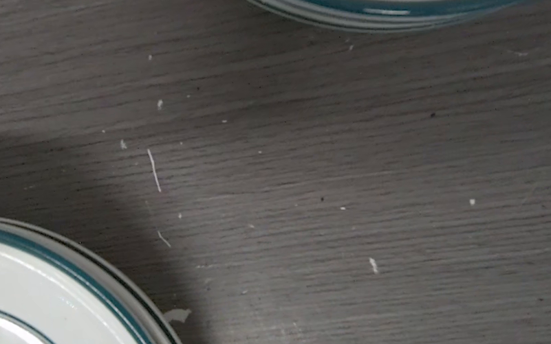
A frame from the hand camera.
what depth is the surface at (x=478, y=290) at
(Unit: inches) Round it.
8 in
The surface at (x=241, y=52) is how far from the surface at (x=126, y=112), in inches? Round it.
2 in
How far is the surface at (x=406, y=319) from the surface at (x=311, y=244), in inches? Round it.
2 in
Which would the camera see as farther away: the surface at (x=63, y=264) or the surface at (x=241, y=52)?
The surface at (x=241, y=52)
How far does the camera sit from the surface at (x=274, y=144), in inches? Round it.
7 in
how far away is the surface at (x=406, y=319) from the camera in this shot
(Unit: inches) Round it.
8 in
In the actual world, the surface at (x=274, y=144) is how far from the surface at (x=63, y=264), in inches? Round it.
3 in
